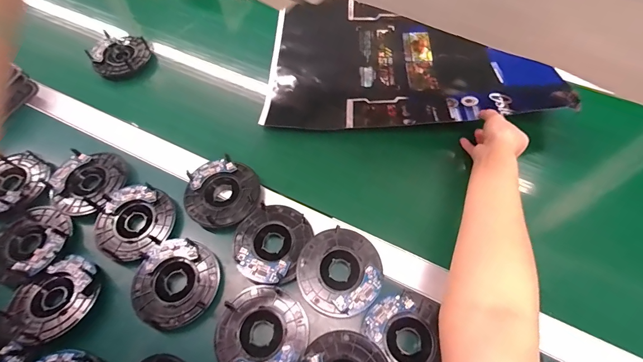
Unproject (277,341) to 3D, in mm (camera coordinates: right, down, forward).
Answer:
(-49, 179, 370)

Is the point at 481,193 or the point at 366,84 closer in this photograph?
the point at 481,193

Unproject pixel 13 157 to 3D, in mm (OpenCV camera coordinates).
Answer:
(-454, -35, 487)

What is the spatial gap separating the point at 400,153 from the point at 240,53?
1.931 ft

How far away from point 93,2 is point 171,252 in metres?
0.925

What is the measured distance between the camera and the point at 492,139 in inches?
15.92

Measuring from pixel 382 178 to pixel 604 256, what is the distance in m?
0.585

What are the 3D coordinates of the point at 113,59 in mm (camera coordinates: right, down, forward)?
(-377, -220, 600)

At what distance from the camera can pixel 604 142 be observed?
783 mm

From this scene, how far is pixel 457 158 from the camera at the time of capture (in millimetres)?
512

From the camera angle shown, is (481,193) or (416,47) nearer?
(481,193)

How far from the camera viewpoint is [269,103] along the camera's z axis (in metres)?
0.552

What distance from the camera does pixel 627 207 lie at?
28.28 inches

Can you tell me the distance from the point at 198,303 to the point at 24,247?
0.256 meters

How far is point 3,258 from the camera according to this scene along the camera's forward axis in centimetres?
42.1

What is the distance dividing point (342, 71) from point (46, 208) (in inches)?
19.57

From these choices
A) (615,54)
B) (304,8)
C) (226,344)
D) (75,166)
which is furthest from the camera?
(304,8)

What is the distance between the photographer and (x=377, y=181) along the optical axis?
54.1 centimetres

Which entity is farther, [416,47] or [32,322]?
[416,47]

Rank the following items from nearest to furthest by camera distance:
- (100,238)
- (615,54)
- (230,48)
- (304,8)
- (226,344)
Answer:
(615,54) < (226,344) < (100,238) < (304,8) < (230,48)

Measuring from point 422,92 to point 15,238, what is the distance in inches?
24.31

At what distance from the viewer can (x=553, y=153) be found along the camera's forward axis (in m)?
0.854

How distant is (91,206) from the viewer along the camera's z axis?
457 mm
